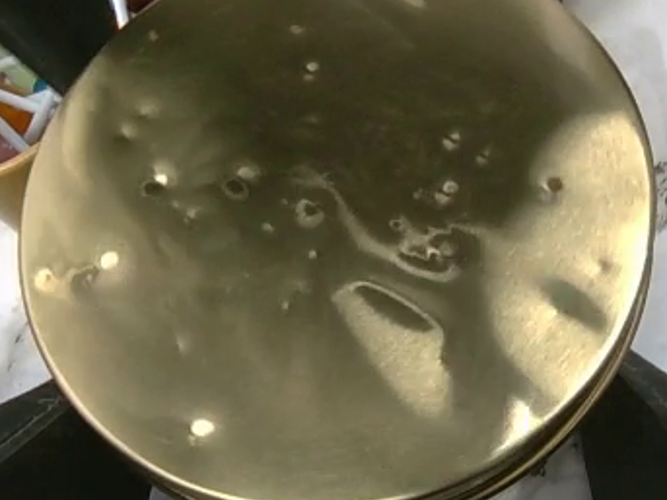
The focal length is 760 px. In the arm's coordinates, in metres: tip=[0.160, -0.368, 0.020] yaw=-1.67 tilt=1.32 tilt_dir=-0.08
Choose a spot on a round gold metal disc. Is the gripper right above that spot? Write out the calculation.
Round gold metal disc: pixel (337, 224)
Spot straight below the gripper: (377, 348)
Error right in the picture ≈ 0.001 m
Error up in the picture ≈ -0.003 m
Picture right, in the arm's axes = (cos(yaw), sin(yaw)) = (cos(-1.67), sin(-1.67)) = (-0.099, -0.995)
Picture up, in the arm's axes = (-sin(yaw), cos(yaw)) = (0.995, -0.099)
Move = error right × picture right + error up × picture up = 0.001 × (-0.099, -0.995) + (-0.003) × (0.995, -0.099) = (-0.003, -0.001) m
Goal = tip + move = (0.160, -0.368) + (-0.003, -0.001) = (0.157, -0.369) m
Length of the move = √((-0.003)² + (-0.001)²) = 0.003 m
Lined up (within 0.02 m)? 0.003 < 0.02, so yes
